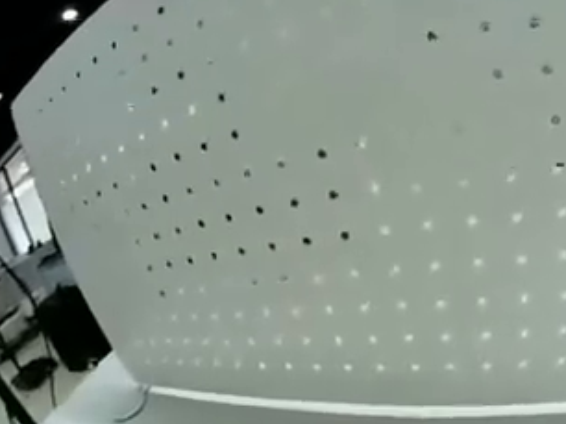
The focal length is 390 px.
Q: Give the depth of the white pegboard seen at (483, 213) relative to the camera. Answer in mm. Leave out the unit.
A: 191
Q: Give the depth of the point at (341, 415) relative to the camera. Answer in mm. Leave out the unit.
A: 283
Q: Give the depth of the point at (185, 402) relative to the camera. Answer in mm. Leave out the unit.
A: 372
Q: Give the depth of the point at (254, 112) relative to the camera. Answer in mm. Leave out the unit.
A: 231
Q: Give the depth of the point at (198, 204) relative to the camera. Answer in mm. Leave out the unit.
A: 275
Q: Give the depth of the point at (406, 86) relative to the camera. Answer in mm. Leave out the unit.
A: 188
